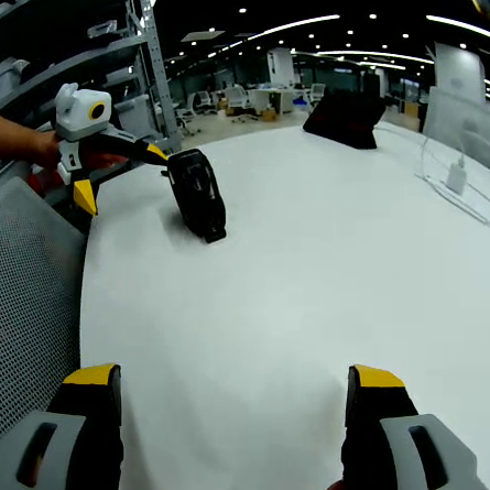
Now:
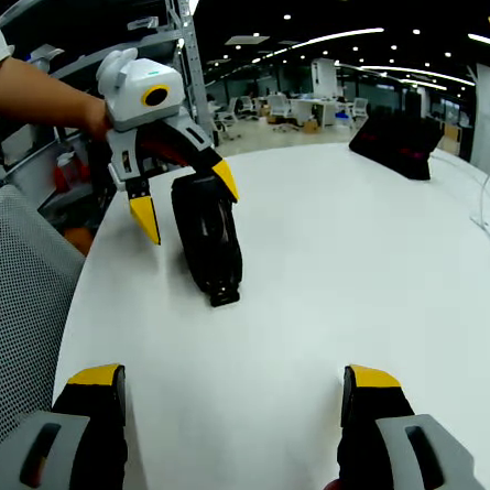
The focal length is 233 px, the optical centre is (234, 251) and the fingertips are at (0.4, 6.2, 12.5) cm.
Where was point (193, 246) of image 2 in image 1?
[190, 201]
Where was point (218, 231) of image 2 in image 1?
[207, 189]
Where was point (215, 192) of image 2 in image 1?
[200, 161]
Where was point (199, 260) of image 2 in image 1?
[193, 212]
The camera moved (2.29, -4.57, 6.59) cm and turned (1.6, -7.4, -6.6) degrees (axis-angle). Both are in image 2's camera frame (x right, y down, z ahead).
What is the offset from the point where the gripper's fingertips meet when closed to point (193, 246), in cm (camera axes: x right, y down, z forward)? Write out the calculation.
In image 1: (190, 201)
Lens distortion: small
Corrected for the turn = (190, 201) rotated by (-1.6, 7.4, 6.6) degrees = (226, 206)
Disparity in y = 206 - 246 = -40 px
Pixels from centre = 206 - 251 = -45 px
Depth = (focal length * move down - pixels from centre * move ahead) / disparity = (233 * (-4.57) - (-45) * 6.59) / (-40) = (-1064.81 - (-296.55)) / (-40) = -768.26 / (-40) = 19.2 cm
Right of the camera = (x - centre x) * depth / focal length = (193 - 234) * 19.2 / 233 = -3.4 cm
Down from the camera = (y - centre y) * depth / focal length = (246 - 251) * 19.2 / 233 = -0.4 cm
From the fingertips = (right, down, depth) - fingertips = (-3.4, -0.4, 19.2) - (0.4, 6.2, 12.5) = (-3.8, -6.6, 6.7) cm
Is that point where the fingertips would close? no
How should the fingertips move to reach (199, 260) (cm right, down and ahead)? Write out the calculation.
In image 1: (193, 212)
Lens distortion: small
Corrected for the turn = (193, 212) rotated by (-1.6, 7.4, 6.6) degrees = (228, 216)
Disparity in y = 216 - 260 = -44 px
Pixels from centre = 216 - 251 = -35 px
Depth = (focal length * move down - pixels from centre * move ahead) / disparity = (233 * (-4.57) - (-35) * 6.59) / (-44) = (-1064.81 - (-230.65)) / (-44) = -834.16 / (-44) = 19.0 cm
Right of the camera = (x - centre x) * depth / focal length = (199 - 234) * 19.0 / 233 = -2.9 cm
Down from the camera = (y - centre y) * depth / focal length = (260 - 251) * 19.0 / 233 = 0.7 cm
From the fingertips = (right, down, depth) - fingertips = (-2.9, 0.7, 19.0) - (0.4, 6.2, 12.5) = (-3.3, -5.5, 6.5) cm
Is that point where the fingertips would close? no
